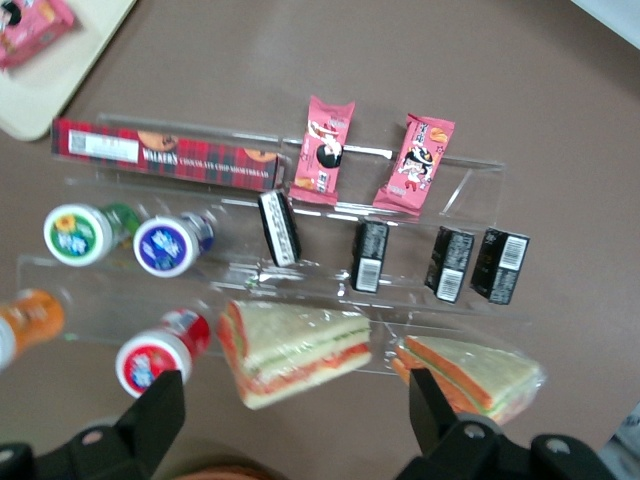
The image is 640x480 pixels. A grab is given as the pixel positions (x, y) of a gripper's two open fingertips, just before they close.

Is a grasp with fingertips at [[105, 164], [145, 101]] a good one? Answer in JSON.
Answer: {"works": false, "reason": "finger_hits_object"}

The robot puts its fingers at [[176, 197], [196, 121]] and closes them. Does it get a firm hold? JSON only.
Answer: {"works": false, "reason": "blocked"}

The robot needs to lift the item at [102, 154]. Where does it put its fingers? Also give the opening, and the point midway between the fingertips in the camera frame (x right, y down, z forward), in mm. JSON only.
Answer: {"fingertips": [[172, 186], [178, 129]], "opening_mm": 64, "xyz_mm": [-166, -92, 429]}

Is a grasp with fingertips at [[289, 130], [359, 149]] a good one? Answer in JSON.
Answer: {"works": true}

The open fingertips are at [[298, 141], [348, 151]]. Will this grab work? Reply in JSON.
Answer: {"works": true}

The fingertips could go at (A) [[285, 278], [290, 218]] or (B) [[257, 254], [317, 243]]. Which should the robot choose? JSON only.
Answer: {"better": "B", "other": "finger_hits_object"}

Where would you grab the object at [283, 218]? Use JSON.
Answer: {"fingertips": [[257, 231], [306, 221]]}

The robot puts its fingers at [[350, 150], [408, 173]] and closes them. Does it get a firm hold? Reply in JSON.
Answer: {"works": false, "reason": "finger_hits_object"}

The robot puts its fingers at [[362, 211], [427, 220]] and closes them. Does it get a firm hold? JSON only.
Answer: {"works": false, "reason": "slips"}

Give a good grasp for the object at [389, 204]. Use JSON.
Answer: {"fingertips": [[384, 154], [439, 173]]}

